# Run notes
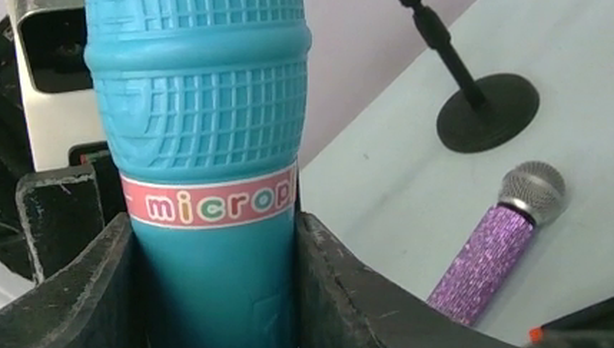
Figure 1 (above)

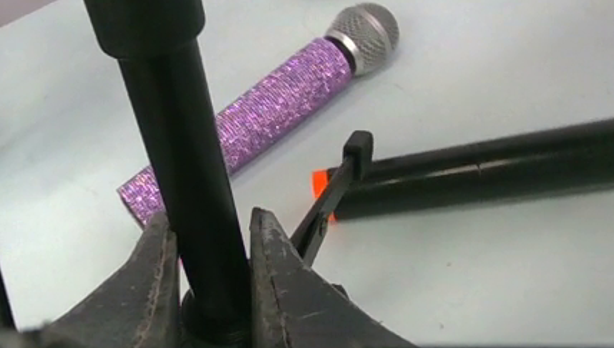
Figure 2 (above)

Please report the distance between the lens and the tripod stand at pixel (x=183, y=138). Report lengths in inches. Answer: 4.2
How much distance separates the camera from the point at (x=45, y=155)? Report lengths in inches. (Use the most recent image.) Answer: 18.8
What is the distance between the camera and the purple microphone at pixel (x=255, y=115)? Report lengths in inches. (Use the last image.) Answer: 16.3
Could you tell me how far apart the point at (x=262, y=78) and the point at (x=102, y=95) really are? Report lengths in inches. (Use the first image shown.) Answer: 1.3
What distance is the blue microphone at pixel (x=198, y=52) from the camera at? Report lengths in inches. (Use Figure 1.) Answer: 4.1
